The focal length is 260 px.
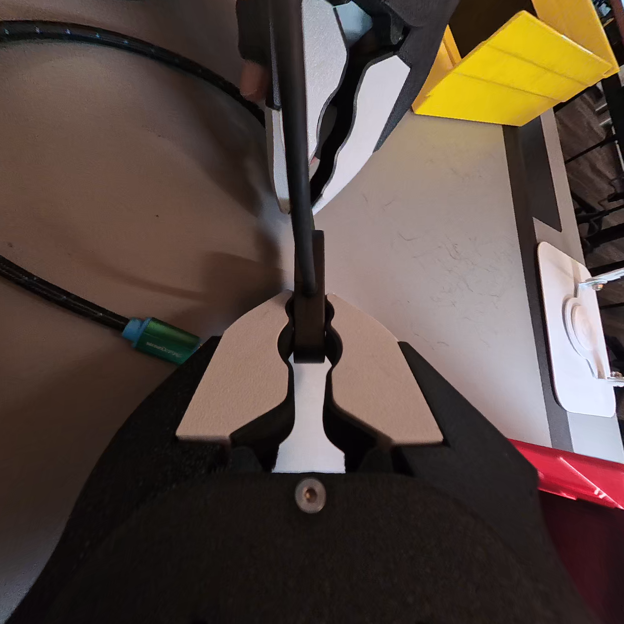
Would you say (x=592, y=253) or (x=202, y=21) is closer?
(x=202, y=21)

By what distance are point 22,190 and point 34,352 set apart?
7.8 centimetres

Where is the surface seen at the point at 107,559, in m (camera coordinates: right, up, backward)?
(-0.032, -0.039, -0.041)

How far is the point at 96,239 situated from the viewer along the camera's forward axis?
0.135m

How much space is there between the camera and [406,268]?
0.779 feet

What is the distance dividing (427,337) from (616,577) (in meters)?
0.169

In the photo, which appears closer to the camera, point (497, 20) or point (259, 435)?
point (259, 435)

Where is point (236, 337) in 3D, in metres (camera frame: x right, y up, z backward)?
(-0.027, -0.009, -0.094)

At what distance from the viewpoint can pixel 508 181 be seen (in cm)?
36.3

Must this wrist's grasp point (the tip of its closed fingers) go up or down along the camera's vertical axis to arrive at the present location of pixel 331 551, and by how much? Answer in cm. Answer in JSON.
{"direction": "down", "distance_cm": 4.7}

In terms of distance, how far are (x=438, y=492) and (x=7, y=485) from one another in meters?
0.161

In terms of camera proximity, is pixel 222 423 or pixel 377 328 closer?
pixel 222 423

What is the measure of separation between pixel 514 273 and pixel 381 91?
292 millimetres

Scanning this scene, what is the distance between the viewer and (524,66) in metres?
0.259

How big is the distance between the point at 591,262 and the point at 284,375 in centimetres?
347.9

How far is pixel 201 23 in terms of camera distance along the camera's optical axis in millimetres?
189

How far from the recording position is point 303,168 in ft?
0.256

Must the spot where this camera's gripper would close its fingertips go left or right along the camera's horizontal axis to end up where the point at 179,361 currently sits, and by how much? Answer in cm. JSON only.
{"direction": "left", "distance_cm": 6.7}

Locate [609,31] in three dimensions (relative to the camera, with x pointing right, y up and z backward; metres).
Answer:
(1.511, 1.423, -1.329)

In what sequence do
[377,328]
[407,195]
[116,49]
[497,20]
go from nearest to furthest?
1. [377,328]
2. [116,49]
3. [407,195]
4. [497,20]

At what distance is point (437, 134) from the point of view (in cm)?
30.3

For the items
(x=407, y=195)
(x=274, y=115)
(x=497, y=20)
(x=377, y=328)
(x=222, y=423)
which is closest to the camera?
(x=222, y=423)

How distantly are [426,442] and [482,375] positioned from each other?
0.789 ft

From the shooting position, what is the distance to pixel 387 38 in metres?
0.125

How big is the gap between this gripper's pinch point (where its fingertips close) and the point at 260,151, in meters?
0.124

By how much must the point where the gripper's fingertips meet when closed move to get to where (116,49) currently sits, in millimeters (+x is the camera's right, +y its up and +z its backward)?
(-117, 150, -14)

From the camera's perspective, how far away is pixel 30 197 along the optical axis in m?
0.126
